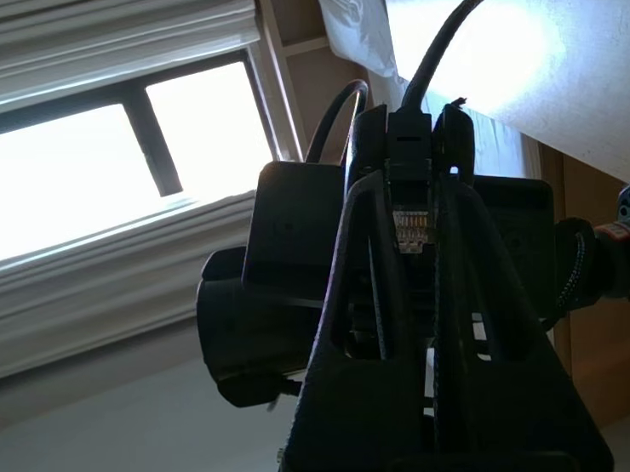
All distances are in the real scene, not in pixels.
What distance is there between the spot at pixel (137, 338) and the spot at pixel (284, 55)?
About 1.44 m apart.

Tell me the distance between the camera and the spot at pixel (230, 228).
About 2.50 m.

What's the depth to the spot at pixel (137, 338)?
2.63 m or so.

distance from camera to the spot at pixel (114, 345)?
2.62 m from the camera.

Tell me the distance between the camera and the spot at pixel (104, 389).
About 2.69 m from the camera.

